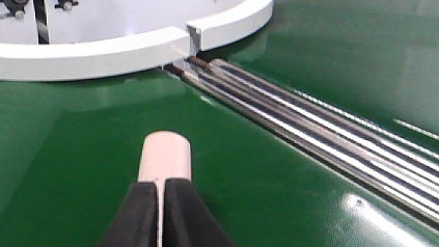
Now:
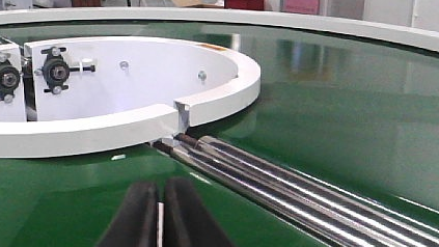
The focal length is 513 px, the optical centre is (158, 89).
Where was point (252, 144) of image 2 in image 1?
[262, 68]
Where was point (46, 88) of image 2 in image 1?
[56, 4]
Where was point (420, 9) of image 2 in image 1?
out of view
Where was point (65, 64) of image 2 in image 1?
out of view
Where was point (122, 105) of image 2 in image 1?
[133, 22]
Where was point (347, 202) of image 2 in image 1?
[352, 128]
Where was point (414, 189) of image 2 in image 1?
[419, 115]
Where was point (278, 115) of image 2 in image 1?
[290, 37]
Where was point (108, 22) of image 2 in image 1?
out of view
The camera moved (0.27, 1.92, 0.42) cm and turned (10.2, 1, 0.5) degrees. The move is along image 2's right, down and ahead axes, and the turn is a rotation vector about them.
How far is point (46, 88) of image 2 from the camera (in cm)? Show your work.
In image 1: (56, 4)
Lens distortion: small
Without the rotation = (56, 4) rotated by (-10.2, -1, -0.5) degrees = (48, 97)
Shift in y = 97 - 88 = 9 px, too small to triangulate
Depth by eye: about 113.3 cm
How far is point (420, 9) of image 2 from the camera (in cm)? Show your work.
In image 1: out of view, so can't triangulate
Depth by eye: about 319.3 cm
